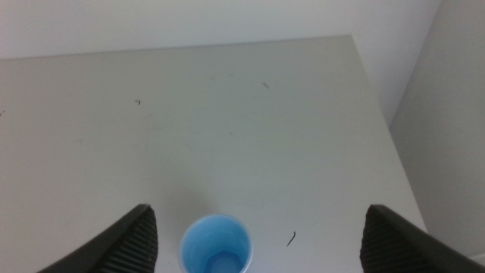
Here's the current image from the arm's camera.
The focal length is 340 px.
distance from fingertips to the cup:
28.0 cm.
